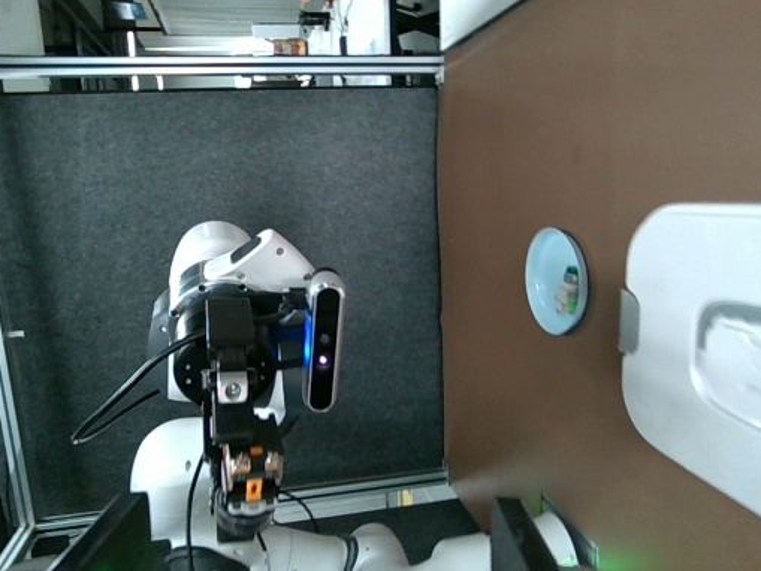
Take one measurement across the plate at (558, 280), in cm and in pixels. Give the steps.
Actual size ≈ 18.2 cm
Edges: (556, 229), (556, 334)
Size in pixels = 334 - 229 = 105 px
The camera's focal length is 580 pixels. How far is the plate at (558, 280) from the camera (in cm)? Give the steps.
Distance = focal length * actual size / size in pixels = 580 * 18.2 / 105 = 100.5 cm
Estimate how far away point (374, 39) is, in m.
2.288
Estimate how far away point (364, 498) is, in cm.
171.1
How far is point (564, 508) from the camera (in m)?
1.065
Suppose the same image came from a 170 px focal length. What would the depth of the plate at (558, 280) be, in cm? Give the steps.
Distance = focal length * actual size / size in pixels = 170 * 18.2 / 105 = 29.5 cm
